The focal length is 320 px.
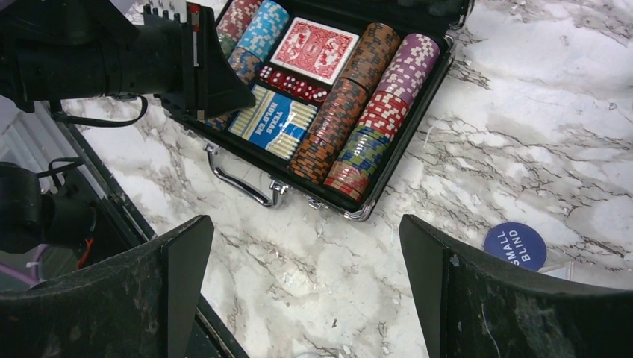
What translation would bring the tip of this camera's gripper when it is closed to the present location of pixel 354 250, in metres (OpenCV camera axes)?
(0.042, 0.052, 0.184)

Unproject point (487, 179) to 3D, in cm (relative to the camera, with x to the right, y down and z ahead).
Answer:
(16.2, -0.1, 30.9)

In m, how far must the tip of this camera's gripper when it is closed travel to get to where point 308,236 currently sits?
0.21

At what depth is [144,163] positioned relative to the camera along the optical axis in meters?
0.45

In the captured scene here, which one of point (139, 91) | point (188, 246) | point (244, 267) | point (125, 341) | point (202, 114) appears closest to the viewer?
point (125, 341)

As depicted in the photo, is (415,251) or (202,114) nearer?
(415,251)

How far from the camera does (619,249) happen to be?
26.5cm

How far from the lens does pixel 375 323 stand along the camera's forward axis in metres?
0.31

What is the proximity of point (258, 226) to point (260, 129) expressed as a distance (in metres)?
0.11

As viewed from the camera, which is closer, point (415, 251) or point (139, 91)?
point (415, 251)

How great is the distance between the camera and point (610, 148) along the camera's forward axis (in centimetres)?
28.3

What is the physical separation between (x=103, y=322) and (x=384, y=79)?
0.30 m

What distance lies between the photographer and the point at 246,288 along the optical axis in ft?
1.18

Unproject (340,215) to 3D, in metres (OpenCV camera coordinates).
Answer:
(0.023, 0.037, 0.347)

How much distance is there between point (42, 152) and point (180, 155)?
0.28 meters

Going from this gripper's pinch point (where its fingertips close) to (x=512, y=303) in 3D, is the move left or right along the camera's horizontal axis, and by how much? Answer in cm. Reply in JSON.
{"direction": "right", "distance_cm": 4.4}

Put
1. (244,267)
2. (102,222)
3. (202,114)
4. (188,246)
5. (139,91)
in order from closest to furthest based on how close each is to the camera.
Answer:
(188,246) < (139,91) < (202,114) < (244,267) < (102,222)

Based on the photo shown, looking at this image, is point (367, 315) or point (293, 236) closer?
point (367, 315)

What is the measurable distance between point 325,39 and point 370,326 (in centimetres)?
31.3

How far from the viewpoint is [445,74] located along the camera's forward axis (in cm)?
32.7

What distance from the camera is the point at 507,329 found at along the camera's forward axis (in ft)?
0.21

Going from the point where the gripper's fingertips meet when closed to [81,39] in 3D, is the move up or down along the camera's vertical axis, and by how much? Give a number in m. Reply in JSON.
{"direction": "up", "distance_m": 0.111}

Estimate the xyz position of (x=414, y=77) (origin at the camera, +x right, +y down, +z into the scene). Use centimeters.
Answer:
(9.2, -9.9, 31.0)

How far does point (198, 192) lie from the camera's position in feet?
1.35

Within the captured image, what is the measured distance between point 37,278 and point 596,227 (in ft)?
2.21

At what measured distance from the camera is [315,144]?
0.32m

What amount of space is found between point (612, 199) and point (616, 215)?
1.4 cm
